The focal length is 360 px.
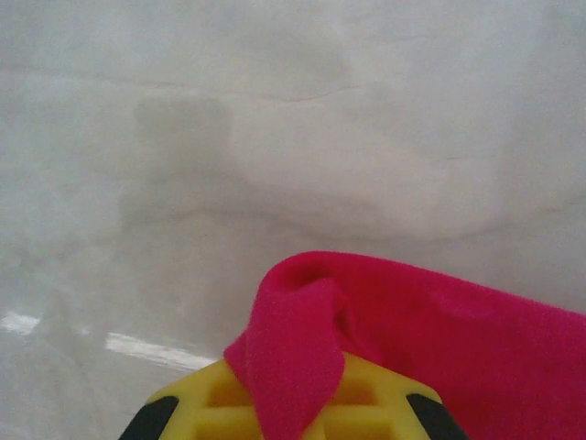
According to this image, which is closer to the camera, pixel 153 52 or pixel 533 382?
pixel 153 52

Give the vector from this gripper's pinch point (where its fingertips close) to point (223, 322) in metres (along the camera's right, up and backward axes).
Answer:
(-0.027, -0.007, -0.056)

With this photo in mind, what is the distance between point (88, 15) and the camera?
11.3cm

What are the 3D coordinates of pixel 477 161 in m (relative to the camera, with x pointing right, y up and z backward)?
(0.087, 0.027, -0.164)

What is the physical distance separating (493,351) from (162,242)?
140 mm

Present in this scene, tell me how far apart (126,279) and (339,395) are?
0.097m

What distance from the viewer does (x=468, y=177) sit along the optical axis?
0.540 feet

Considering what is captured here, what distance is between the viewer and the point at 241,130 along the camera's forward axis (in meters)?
0.134

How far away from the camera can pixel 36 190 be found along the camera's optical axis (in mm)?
121

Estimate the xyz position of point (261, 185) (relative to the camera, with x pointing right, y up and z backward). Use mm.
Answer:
(-10, 14, -140)

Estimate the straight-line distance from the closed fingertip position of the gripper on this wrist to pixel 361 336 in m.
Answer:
0.057

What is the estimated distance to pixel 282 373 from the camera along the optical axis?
0.071 meters

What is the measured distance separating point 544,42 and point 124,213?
0.192 metres

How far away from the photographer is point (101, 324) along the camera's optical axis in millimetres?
136

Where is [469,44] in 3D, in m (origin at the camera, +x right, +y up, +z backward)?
(0.076, 0.074, -0.150)

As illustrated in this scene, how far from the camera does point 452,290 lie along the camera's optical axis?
0.473 feet

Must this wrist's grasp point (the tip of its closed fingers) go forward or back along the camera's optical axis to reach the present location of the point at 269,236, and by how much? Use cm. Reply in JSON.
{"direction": "forward", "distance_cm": 5.3}

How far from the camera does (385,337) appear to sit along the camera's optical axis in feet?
0.474

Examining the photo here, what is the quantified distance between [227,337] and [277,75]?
107 millimetres

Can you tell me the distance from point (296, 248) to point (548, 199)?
134 millimetres

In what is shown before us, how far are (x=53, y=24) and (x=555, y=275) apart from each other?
0.823ft

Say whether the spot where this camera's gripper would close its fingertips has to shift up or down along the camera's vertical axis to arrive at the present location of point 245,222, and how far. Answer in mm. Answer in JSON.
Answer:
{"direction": "up", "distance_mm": 35}

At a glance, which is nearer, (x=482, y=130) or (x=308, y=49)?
(x=308, y=49)

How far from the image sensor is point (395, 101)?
5.79 inches

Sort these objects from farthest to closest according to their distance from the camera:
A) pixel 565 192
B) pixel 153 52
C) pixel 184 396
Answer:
pixel 565 192 > pixel 153 52 > pixel 184 396

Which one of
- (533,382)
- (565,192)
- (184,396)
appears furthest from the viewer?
(565,192)

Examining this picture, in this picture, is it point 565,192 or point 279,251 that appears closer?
point 279,251
